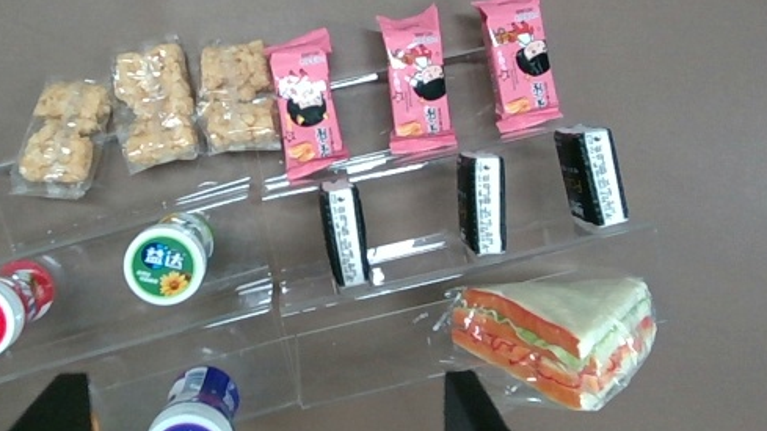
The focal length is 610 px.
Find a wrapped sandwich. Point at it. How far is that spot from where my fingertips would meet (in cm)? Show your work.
Where the fingertips would meet: pixel (273, 377), depth ≈ 15.5 cm
Wrapped sandwich: pixel (557, 340), depth ≈ 37.7 cm
Forward = object depth - fingertip depth = 37.7 - 15.5 = 22.2 cm
Right of the fingertips ≈ 16.4 cm
Down from the fingertips ≈ 5.4 cm
Total distance = √(forward² + right² + down²) = √(22.2² + 16.4² + 5.4²) = 28.1 cm
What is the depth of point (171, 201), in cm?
58.4
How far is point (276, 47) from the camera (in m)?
0.525
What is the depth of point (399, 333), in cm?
60.1
